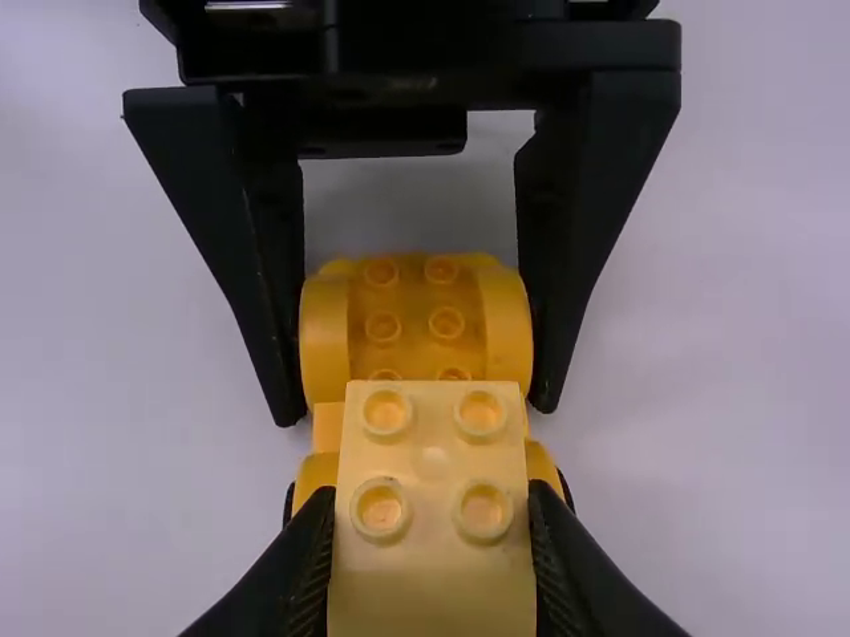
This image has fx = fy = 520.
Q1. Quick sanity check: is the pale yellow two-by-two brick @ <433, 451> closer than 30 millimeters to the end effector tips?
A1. Yes.

